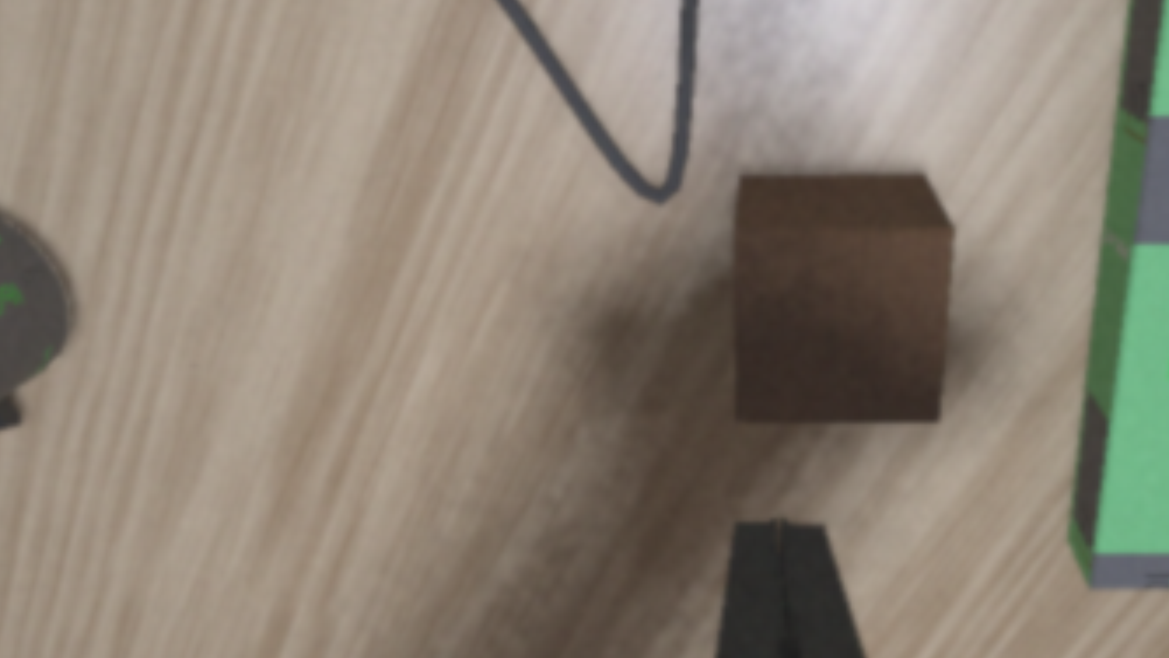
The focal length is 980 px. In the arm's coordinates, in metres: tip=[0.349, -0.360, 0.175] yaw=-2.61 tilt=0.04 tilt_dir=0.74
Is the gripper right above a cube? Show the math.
Cube: at (841, 299)
Spot straight below the gripper: (776, 355)
Offset right in the picture: about 0.012 m
Offset up in the picture: about 0.035 m
Picture right, in the arm's axes = (cos(yaw), sin(yaw)) = (cos(-2.61), sin(-2.61)) = (-0.862, -0.507)
Picture up, in the arm's axes = (-sin(yaw), cos(yaw)) = (0.507, -0.862)
Move = offset right * picture right + offset up * picture up = 0.012 * (-0.862, -0.507) + 0.035 * (0.507, -0.862) = (0.007, -0.036) m
Goal = tip + move = (0.349, -0.360) + (0.007, -0.036) = (0.356, -0.396) m
Length of the move = sqrt(0.007^2 + (-0.036)^2) = 0.037 m
Lined up (within 0.02 m)? 0.037 >= 0.02, so no
